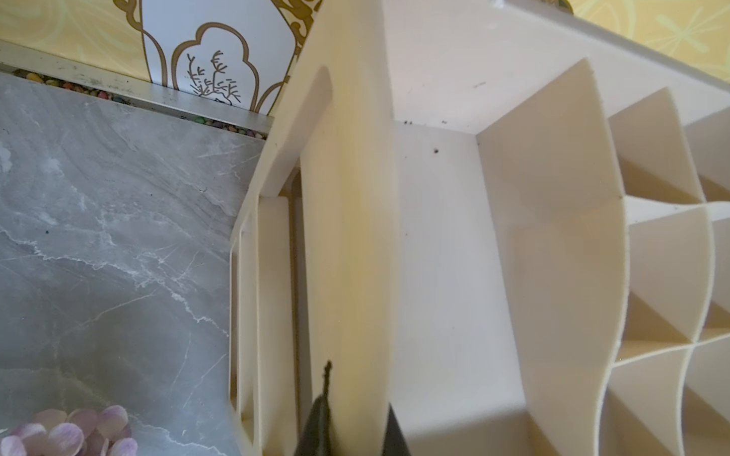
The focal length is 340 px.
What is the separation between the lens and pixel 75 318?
0.252m

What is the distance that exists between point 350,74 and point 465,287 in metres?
0.132

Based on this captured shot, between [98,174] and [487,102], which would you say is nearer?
[487,102]

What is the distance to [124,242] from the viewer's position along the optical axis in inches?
10.95

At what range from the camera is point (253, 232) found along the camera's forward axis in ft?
0.586

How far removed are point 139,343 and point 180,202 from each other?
4.66 inches

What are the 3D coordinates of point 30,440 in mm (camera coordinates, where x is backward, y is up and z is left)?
(-162, -101, 171)

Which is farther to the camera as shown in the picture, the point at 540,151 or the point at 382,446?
the point at 540,151

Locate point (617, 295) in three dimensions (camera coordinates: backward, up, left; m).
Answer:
(-0.143, -0.025, -0.101)

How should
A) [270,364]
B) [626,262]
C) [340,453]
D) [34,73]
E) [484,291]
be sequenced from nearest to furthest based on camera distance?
1. [340,453]
2. [626,262]
3. [270,364]
4. [484,291]
5. [34,73]

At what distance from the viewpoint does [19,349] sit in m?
0.233

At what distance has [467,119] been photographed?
18.9 centimetres

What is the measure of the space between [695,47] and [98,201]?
520mm

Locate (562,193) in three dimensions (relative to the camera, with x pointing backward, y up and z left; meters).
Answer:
(-0.162, 0.015, -0.090)

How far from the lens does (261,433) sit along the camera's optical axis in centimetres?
15.9

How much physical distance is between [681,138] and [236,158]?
332 millimetres

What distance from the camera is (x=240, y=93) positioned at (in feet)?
1.144

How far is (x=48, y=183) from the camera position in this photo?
0.860 feet

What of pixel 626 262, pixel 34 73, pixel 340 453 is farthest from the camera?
pixel 34 73

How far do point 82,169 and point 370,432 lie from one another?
0.329 metres

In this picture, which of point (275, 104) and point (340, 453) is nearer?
point (340, 453)

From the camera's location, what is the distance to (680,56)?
1.013 feet

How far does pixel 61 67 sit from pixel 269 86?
186mm
